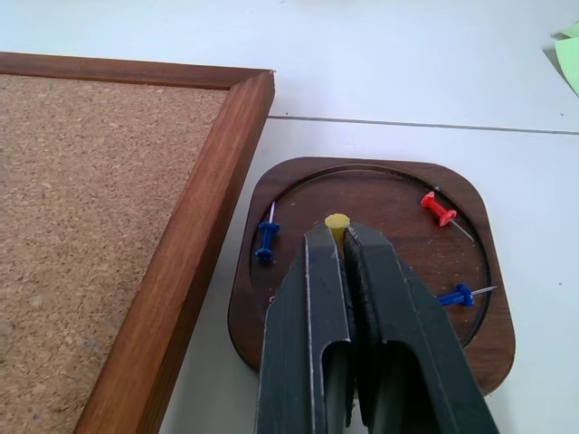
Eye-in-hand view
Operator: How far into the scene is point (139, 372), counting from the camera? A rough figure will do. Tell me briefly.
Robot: 10 cm, roughly.
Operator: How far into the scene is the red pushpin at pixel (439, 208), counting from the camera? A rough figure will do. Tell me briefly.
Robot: 14 cm, roughly.
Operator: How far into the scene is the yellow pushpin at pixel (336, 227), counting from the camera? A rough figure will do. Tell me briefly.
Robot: 9 cm, roughly.
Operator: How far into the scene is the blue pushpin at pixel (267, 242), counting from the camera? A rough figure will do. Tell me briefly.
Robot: 13 cm, roughly.
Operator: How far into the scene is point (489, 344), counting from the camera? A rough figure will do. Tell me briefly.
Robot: 11 cm, roughly.
